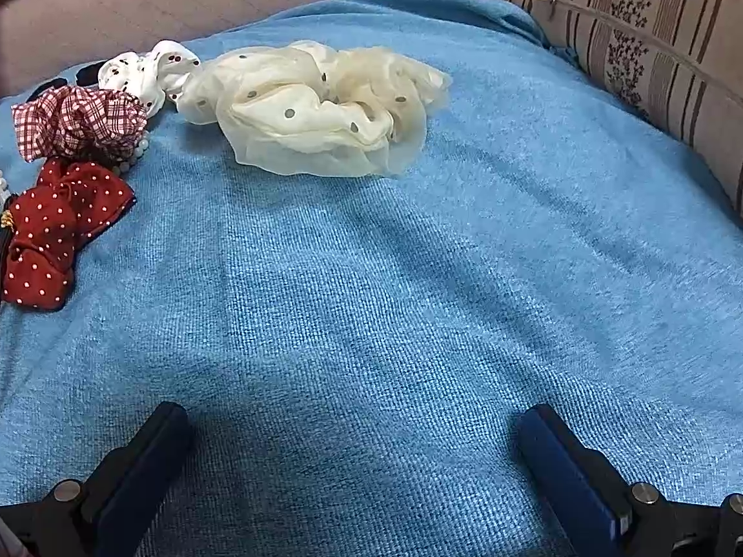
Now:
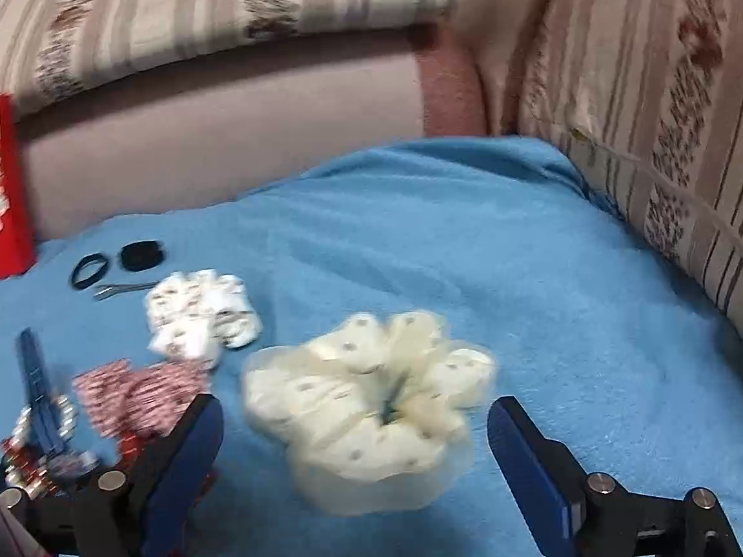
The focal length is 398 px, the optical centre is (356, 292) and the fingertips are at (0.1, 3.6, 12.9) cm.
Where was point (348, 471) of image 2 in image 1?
[282, 131]
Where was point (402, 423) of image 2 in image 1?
[346, 105]
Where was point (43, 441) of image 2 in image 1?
out of view
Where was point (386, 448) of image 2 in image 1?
[326, 112]
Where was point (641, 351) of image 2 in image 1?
[605, 132]
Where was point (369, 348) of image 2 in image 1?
[313, 61]
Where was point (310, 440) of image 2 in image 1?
[236, 92]
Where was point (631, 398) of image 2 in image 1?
[598, 163]
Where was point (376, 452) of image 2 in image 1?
[313, 112]
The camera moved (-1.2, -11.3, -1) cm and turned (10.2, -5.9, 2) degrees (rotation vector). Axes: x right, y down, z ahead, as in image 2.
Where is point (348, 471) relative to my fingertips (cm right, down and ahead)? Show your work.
Match in image 1: (282, 131)
Lens distortion: too large to triangulate
Estimated depth ≈ 16.1 cm
Right of the camera ≈ -0.3 cm
Down from the camera ≈ 7.8 cm
Offset = (right, down, depth) - fingertips = (-0.3, 7.8, 16.1) - (0.1, 3.6, 12.9) = (-0.4, 4.2, 3.2) cm
If I closed now, would that point be between the fingertips? no
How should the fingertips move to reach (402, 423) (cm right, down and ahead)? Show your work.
Match in image 1: (346, 105)
Lens distortion: too large to triangulate
Estimated depth ≈ 17.7 cm
Right of the camera ≈ 2.2 cm
Down from the camera ≈ 6.1 cm
Offset = (right, down, depth) - fingertips = (2.2, 6.1, 17.7) - (0.1, 3.6, 12.9) = (2.1, 2.5, 4.8) cm
If I closed now, would that point be between the fingertips? no
